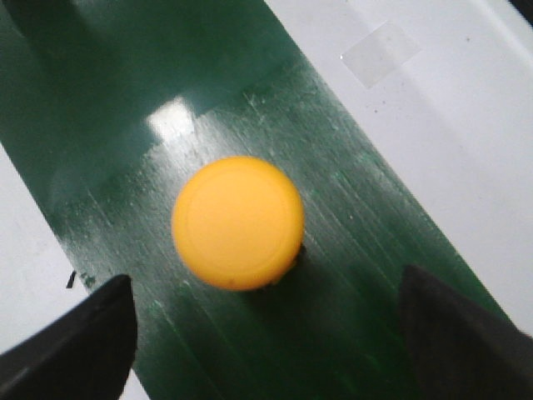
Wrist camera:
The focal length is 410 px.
Please report the left/right offset of the yellow button from the gripper. -> 1.0 centimeters to the left.
What's the vertical misalignment between the gripper heading and the yellow button, seen in the wrist cam? -> 2.6 centimeters up.
